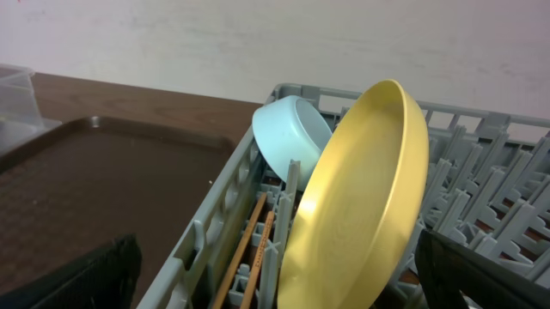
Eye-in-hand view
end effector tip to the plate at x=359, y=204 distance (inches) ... 6
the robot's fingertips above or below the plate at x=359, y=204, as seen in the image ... below
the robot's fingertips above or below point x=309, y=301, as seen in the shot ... above
